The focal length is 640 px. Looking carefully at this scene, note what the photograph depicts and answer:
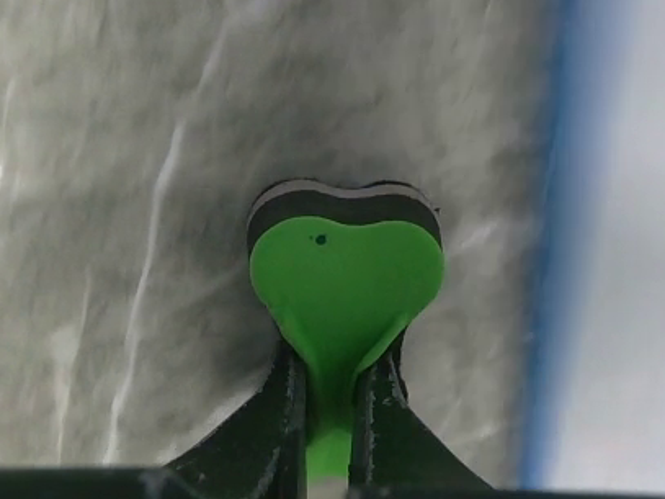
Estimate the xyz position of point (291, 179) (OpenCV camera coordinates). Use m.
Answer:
(-0.008, -0.014, 0.134)

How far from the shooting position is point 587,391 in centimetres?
19.5

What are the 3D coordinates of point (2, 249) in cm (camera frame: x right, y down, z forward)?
(-6.2, 0.0, 12.4)

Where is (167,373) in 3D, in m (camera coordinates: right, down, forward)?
(-0.038, 0.029, 0.148)

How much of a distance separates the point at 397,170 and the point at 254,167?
0.032 meters

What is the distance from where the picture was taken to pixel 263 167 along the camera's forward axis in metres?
0.132

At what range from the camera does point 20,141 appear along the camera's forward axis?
4.60 inches

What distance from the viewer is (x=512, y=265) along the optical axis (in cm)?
16.2

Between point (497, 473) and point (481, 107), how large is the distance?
4.84 inches

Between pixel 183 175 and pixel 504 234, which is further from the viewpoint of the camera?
pixel 504 234

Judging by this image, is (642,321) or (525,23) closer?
(525,23)

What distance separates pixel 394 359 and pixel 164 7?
78 mm

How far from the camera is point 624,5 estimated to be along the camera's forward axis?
0.138m

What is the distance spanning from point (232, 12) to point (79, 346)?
0.075 m

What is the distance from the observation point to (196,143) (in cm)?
12.6

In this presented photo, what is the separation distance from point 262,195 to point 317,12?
36mm

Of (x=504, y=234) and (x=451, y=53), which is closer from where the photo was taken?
(x=451, y=53)

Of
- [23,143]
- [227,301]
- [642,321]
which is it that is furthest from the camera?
[642,321]

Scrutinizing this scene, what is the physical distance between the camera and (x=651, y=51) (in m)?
0.145

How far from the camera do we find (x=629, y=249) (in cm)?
17.2

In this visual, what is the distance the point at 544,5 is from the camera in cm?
13.3

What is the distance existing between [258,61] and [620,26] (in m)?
0.080

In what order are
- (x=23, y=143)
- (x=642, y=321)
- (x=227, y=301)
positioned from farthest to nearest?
(x=642, y=321)
(x=227, y=301)
(x=23, y=143)
